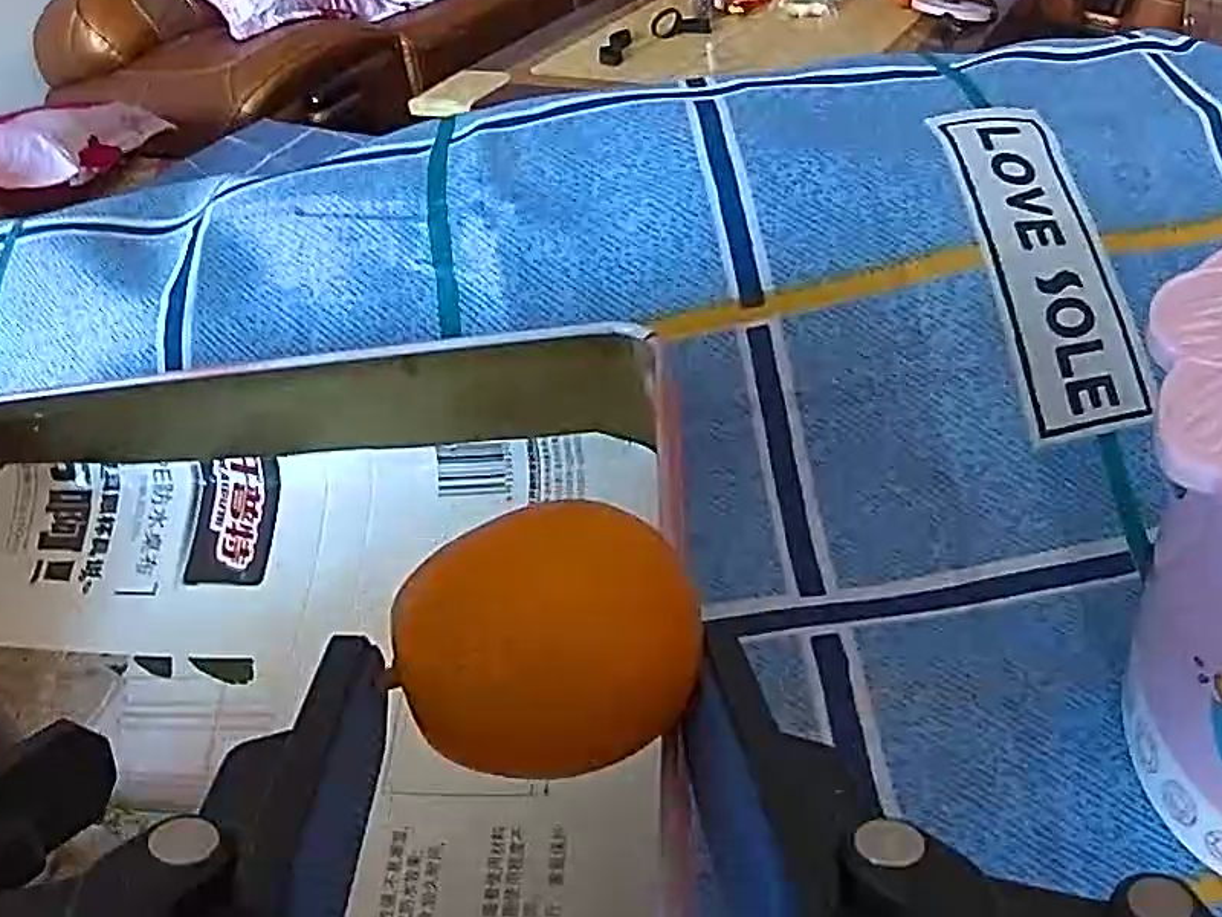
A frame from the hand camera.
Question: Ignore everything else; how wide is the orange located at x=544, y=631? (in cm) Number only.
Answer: 3.6

